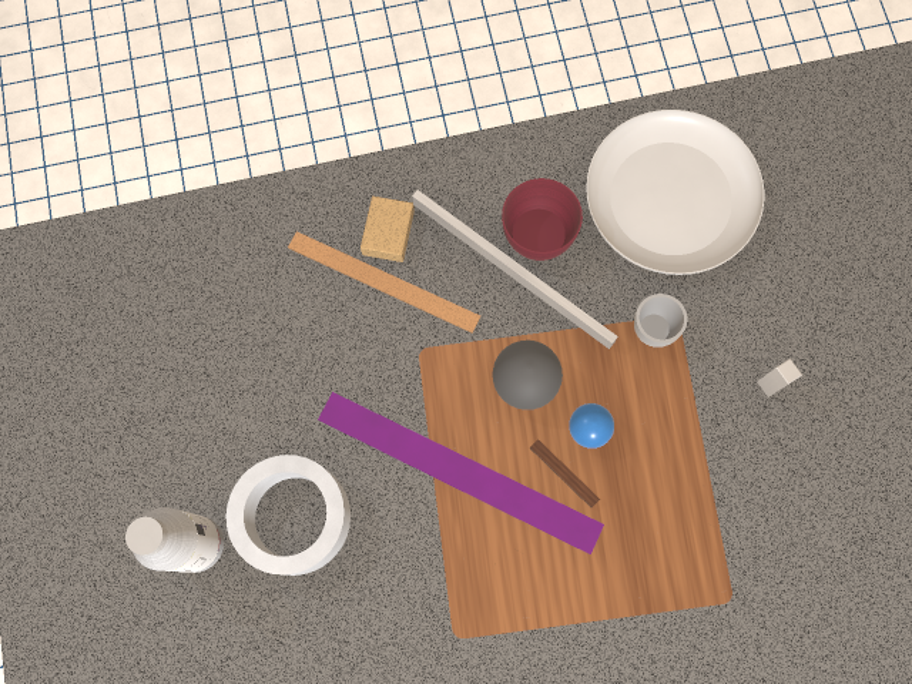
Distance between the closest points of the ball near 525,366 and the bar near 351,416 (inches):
2.5
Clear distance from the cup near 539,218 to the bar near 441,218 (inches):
0.3
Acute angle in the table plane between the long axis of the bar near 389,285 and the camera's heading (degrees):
60
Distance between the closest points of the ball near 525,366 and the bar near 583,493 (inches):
1.2
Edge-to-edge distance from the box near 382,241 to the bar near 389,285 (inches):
0.3
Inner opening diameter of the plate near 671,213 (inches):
7.0
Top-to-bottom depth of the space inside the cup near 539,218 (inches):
1.9
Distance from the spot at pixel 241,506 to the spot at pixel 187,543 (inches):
3.0
